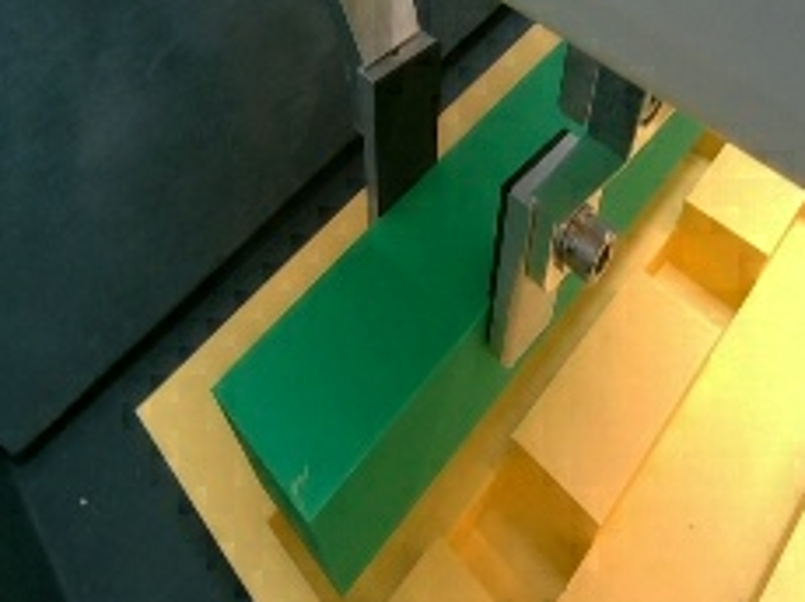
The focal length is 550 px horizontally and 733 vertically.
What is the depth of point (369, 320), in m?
0.130
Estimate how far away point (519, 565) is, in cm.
17.9
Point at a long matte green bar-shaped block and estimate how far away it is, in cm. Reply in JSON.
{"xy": [355, 400], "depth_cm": 12.2}
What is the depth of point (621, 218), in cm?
18.5
